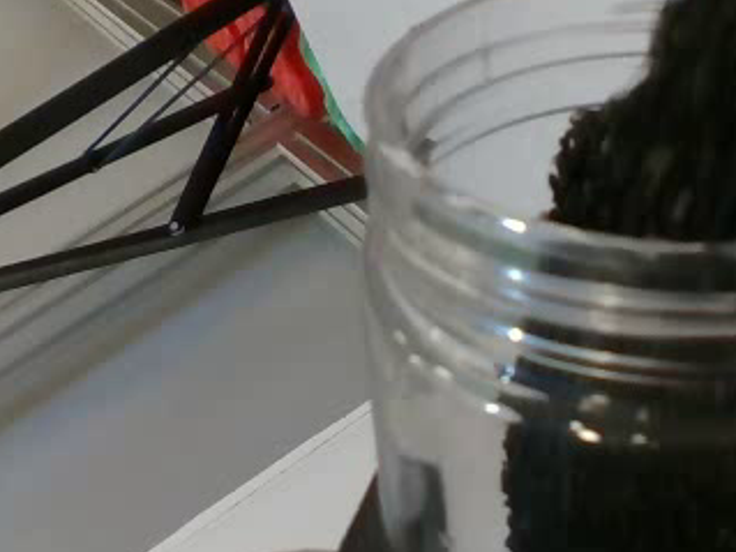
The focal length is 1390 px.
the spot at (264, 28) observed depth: 0.942 metres
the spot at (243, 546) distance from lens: 0.918 metres
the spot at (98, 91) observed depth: 0.919 metres
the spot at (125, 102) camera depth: 1.324 metres
